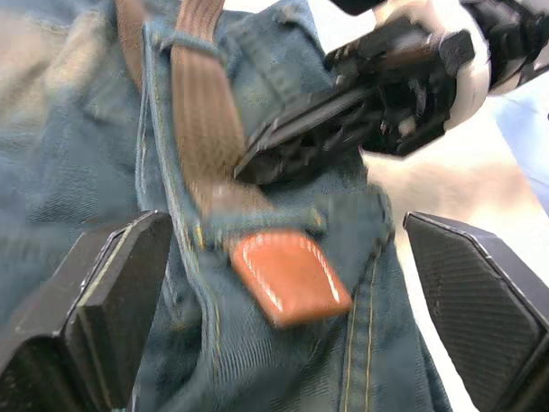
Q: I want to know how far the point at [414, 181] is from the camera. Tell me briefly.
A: The distance between the lens and the point at [414, 181] is 247 mm.
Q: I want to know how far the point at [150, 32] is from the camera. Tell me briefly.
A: The distance between the lens and the point at [150, 32] is 192 mm.
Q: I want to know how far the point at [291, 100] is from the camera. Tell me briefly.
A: The distance between the lens and the point at [291, 100] is 208 mm.
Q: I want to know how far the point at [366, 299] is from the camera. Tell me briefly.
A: The distance between the lens and the point at [366, 299] is 152 mm.
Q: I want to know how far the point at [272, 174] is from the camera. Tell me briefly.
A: The distance between the lens and the point at [272, 174] is 166 mm.
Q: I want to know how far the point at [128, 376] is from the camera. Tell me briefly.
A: The distance between the lens and the point at [128, 376] is 70 mm.
